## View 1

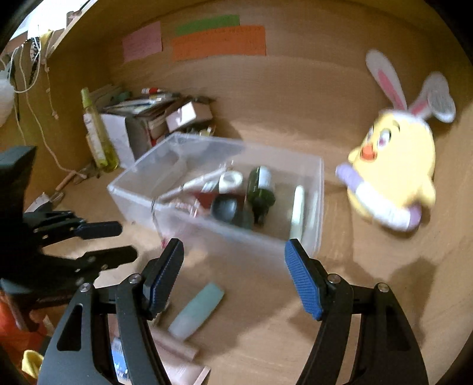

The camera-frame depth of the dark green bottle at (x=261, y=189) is 237 millimeters.
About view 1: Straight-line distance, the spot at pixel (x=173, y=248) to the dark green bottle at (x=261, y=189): 160 millimeters.
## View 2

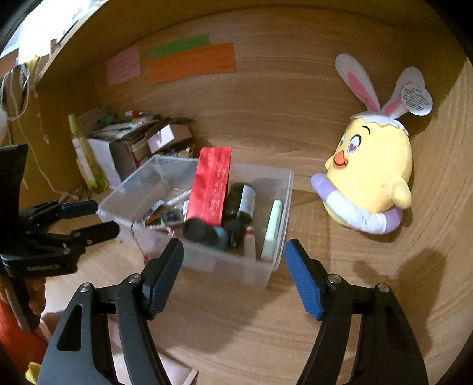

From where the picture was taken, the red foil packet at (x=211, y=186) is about 270 millimeters away.
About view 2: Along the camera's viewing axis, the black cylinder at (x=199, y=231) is 170 millimeters out.
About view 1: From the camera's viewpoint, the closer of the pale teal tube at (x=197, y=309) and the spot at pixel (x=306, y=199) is the pale teal tube at (x=197, y=309).
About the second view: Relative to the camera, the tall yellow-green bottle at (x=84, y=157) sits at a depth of 317 millimeters.
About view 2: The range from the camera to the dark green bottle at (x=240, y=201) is 252 millimeters.
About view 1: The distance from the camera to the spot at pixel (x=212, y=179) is 292 millimeters.
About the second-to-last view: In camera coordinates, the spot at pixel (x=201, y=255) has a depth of 217 millimeters.
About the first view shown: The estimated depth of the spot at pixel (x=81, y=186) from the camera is 341 millimeters.
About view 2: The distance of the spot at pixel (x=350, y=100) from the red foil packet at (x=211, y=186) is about 285 millimeters.
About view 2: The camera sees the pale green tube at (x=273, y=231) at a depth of 248 millimeters.
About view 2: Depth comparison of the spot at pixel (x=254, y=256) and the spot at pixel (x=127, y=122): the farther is the spot at pixel (x=127, y=122).
